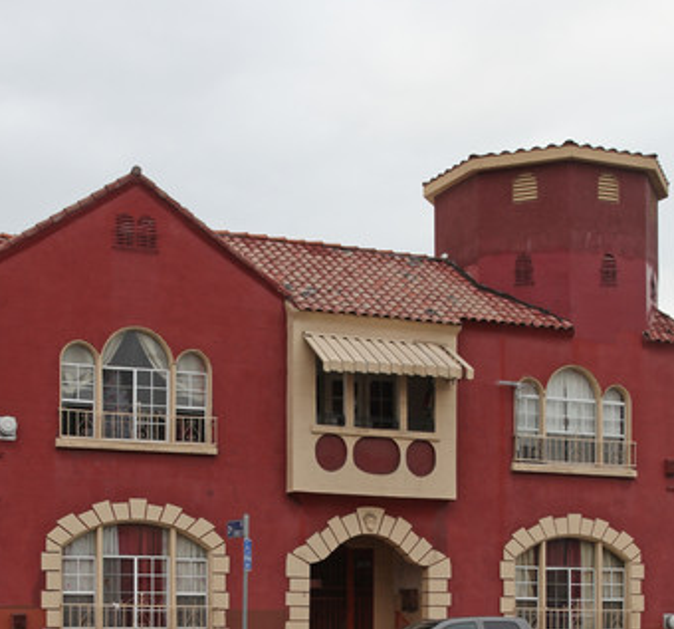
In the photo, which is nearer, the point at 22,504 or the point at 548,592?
the point at 22,504

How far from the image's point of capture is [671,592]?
30481 mm

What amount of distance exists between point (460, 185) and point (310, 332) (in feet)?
20.4

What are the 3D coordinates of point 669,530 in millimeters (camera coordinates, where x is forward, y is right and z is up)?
(30504, 6363, -4144)

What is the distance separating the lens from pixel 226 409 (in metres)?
26.5

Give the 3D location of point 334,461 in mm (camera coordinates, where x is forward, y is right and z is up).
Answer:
(27033, -50, -2503)

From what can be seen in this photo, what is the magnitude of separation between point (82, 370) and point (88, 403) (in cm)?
55

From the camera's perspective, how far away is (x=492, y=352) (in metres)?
29.1

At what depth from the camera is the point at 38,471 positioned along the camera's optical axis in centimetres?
2490

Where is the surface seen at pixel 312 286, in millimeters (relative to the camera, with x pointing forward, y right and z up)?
(28102, -439, 487)

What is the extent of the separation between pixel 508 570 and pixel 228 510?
5.65m

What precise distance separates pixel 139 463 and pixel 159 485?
487 millimetres

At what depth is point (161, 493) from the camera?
25.7m

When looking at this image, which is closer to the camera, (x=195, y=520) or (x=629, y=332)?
(x=195, y=520)

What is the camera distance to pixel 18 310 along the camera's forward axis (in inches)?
985

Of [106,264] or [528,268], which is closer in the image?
[106,264]

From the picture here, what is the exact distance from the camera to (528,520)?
29055 millimetres

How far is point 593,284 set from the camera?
99.8 feet

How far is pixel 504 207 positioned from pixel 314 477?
7.33 meters

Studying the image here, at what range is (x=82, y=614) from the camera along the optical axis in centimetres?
2505

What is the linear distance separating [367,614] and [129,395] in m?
6.74
